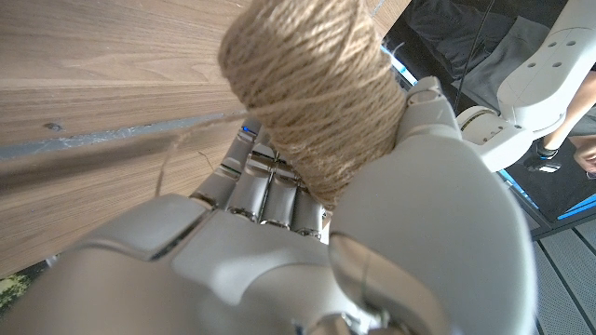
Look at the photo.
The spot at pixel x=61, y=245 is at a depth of 37cm.
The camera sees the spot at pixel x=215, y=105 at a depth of 39cm.
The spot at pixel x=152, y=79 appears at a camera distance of 27cm.
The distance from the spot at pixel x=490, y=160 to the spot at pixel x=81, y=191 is 62cm.
